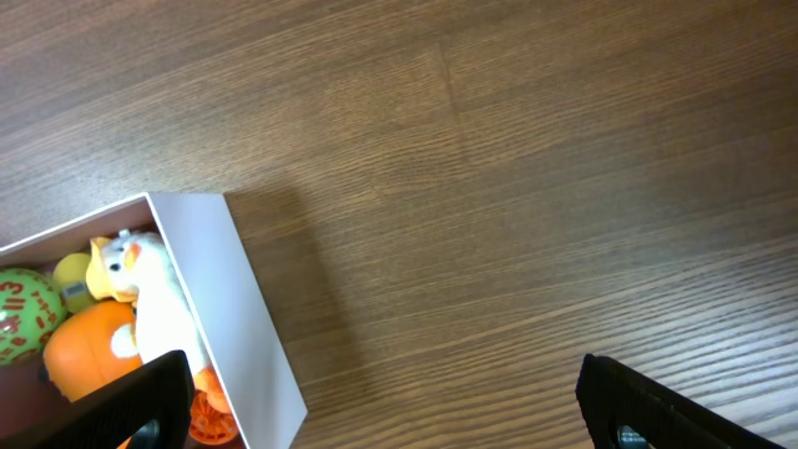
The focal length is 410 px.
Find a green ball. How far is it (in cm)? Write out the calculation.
Location: (31, 304)
Edges: (33, 271), (33, 354)
Apparent span = 354 − 271 = 83 px
Physical span ≈ 5.7 cm
Depth = focal length × physical span / apparent span = 410 × 5.7 / 83 = 28.2 cm
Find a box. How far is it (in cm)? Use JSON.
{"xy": [190, 216], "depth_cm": 26.4}
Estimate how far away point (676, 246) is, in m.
0.303
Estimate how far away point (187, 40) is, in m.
0.320
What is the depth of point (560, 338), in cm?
31.2
